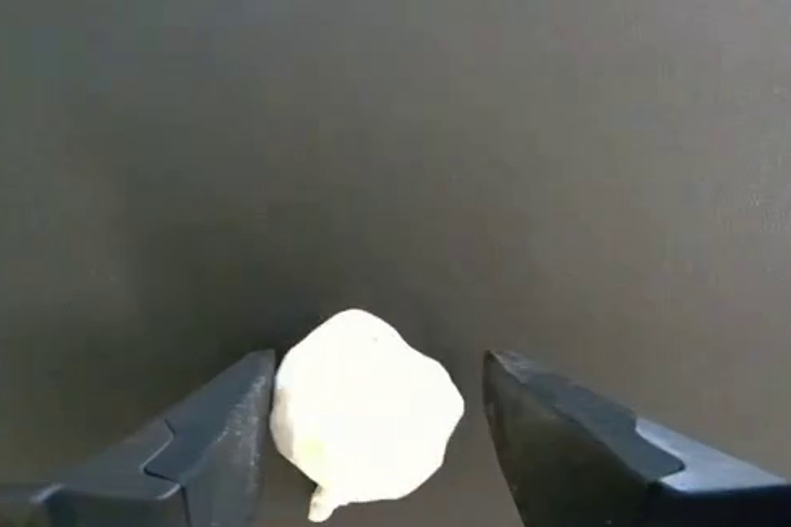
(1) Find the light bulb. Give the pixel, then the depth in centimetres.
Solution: No light bulb in this image.
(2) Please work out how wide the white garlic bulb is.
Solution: 3.6 centimetres.
